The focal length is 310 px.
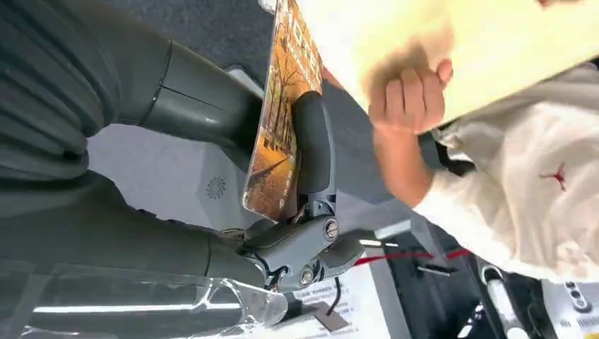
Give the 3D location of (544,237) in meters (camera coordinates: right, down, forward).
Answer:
(0.492, 0.133, 0.609)

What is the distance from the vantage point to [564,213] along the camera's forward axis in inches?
23.41

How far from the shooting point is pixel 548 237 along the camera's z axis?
60.6 cm

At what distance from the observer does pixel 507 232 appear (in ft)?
2.053

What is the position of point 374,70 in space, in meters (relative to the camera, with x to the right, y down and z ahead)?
(0.095, -0.129, 0.390)

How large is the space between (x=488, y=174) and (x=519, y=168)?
5.8 centimetres

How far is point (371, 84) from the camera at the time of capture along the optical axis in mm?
413

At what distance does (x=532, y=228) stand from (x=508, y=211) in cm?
5.4

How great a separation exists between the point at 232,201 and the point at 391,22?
100.0 centimetres

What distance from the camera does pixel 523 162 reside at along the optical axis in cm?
63.3

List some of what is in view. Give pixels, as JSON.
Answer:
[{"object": "card", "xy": [279, 135]}]

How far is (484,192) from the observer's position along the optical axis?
640 millimetres

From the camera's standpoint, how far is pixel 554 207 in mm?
603

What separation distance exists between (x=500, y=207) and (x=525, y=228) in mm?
62

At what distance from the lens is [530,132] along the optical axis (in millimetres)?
632
